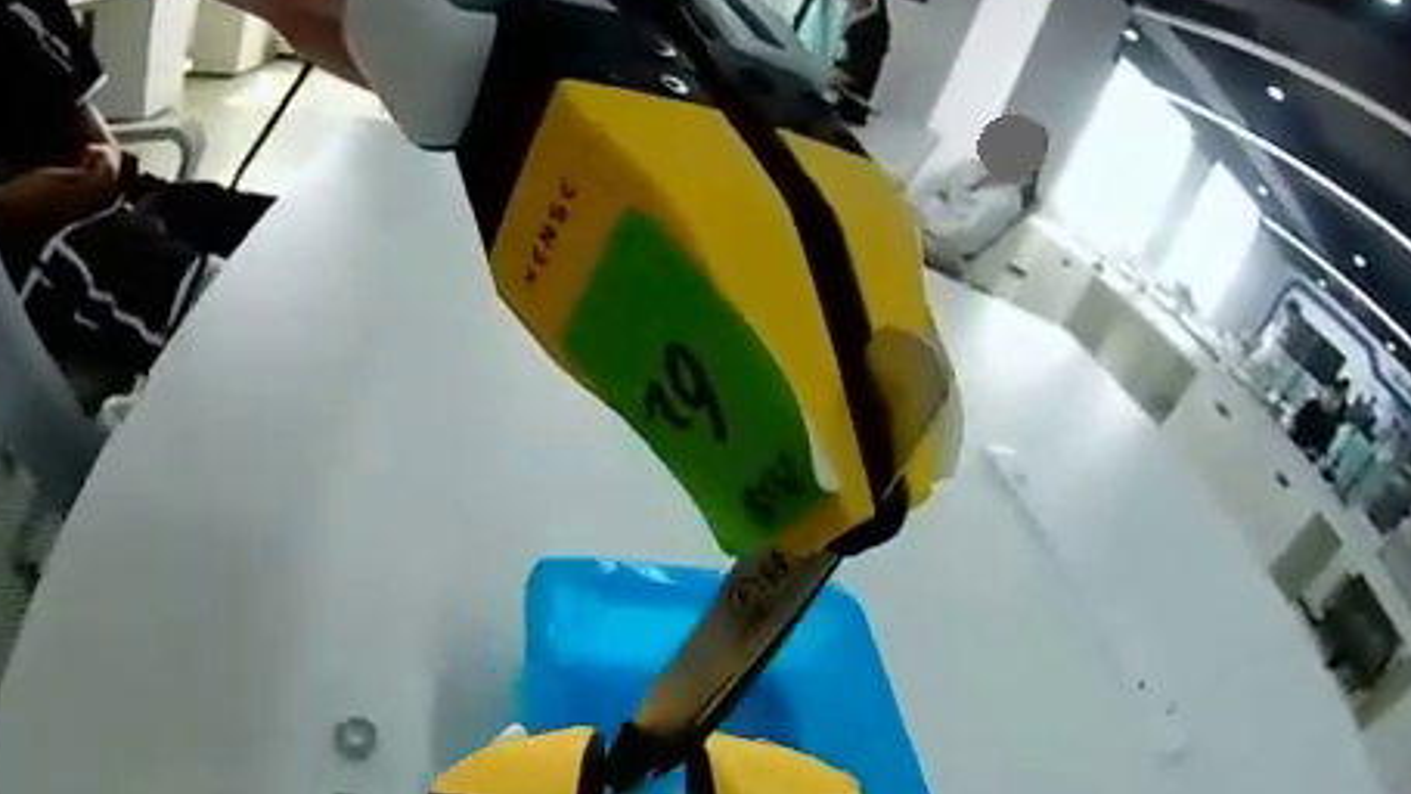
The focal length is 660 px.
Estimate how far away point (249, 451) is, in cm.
24.7
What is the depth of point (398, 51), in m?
0.07
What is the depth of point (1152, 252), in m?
3.92
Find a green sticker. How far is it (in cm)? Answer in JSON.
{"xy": [655, 339], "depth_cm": 5.8}
